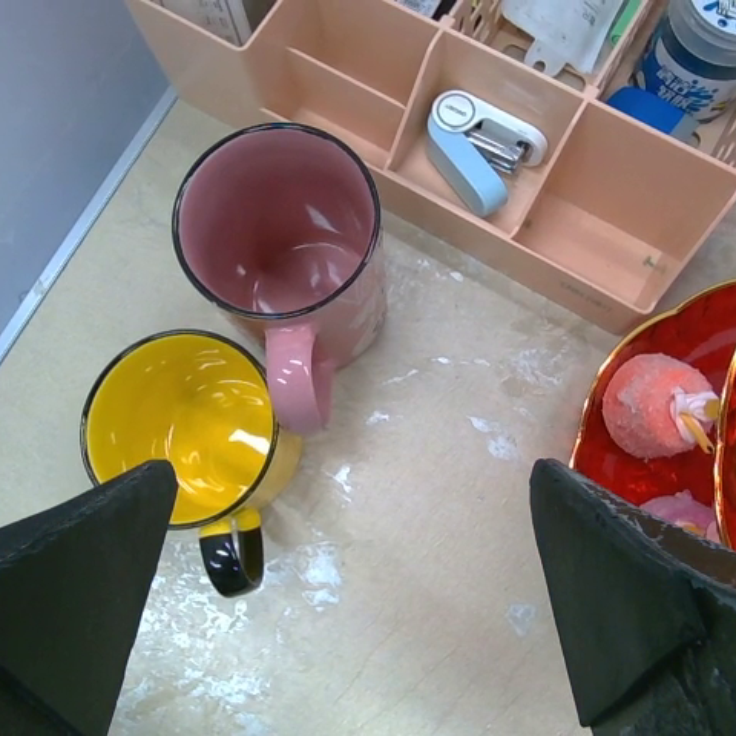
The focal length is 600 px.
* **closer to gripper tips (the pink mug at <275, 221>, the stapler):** the pink mug
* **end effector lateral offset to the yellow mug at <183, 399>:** left by 0.102 m
